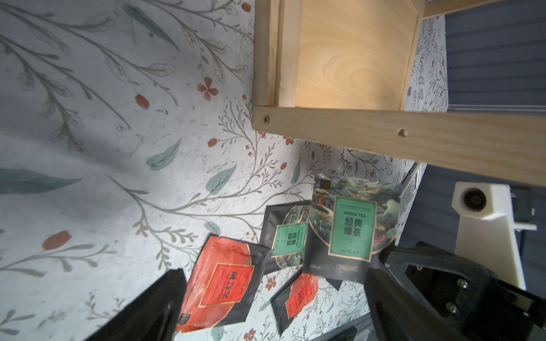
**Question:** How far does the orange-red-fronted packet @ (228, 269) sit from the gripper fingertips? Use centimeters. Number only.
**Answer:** 10.4

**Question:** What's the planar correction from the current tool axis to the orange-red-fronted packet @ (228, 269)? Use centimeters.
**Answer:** 4.2 to the left and 7.3 down

